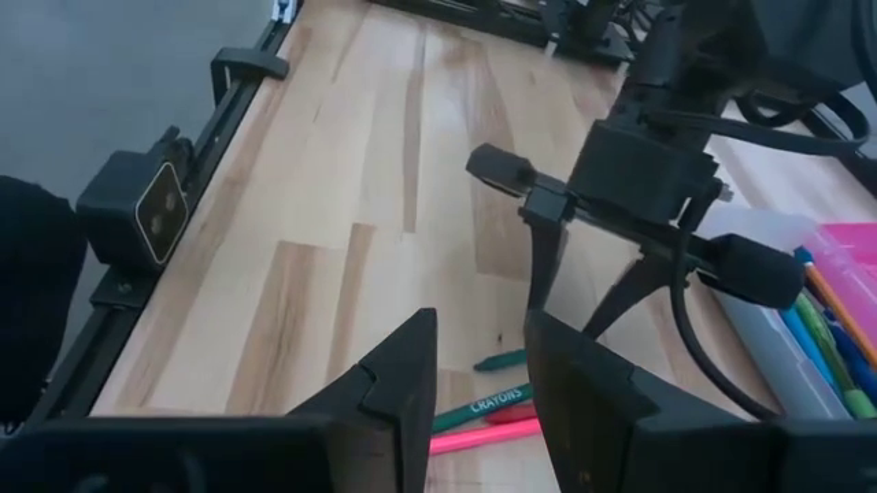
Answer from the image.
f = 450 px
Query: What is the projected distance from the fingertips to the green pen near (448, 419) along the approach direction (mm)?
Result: It's 89 millimetres.
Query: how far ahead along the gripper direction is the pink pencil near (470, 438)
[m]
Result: 0.082 metres or so.
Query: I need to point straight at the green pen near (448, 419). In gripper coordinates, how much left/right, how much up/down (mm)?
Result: In the end effector's frame, pointing the fingers straight at the green pen near (448, 419) calls for a shift of 6 millimetres to the left and 108 millimetres down.
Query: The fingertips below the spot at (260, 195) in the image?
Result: Yes.
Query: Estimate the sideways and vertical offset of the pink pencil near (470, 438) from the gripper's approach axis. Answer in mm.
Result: Move 5 millimetres to the right and 113 millimetres down.
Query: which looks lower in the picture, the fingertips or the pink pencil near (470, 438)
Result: In the picture, the pink pencil near (470, 438) appears lower than the fingertips.
